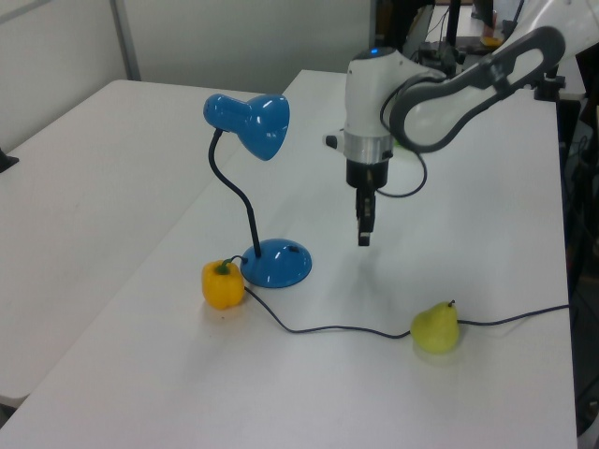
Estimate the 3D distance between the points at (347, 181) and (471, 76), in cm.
29.3
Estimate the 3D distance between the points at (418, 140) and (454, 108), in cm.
6.7
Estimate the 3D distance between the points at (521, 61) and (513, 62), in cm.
1.1
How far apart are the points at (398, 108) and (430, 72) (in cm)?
11.5
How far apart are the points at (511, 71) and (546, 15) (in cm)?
8.8
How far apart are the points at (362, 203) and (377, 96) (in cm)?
19.3
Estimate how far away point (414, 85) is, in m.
0.861
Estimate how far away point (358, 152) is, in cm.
95.5
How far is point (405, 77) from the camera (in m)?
0.905
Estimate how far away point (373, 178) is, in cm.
98.2
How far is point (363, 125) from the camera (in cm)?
93.2
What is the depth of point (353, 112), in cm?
93.2
